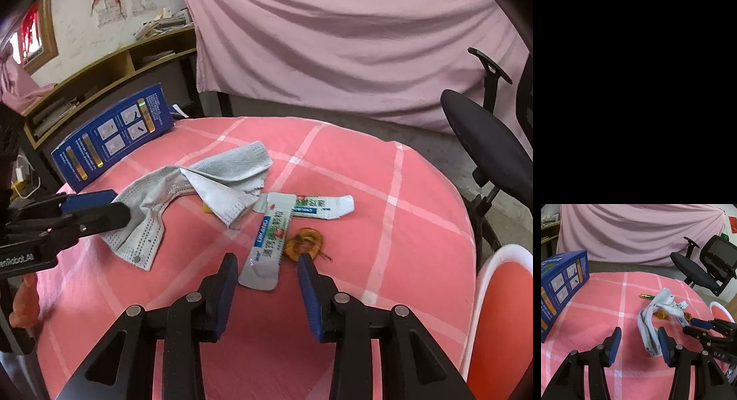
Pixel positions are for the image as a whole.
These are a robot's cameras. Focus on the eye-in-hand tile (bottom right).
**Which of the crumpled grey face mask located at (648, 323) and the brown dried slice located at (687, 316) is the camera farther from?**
brown dried slice

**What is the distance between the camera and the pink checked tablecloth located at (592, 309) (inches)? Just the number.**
5.8

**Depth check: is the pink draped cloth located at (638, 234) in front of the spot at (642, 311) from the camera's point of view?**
no

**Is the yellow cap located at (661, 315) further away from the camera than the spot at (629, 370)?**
yes

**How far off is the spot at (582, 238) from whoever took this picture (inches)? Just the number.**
24.3

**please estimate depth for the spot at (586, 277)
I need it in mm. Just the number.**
186

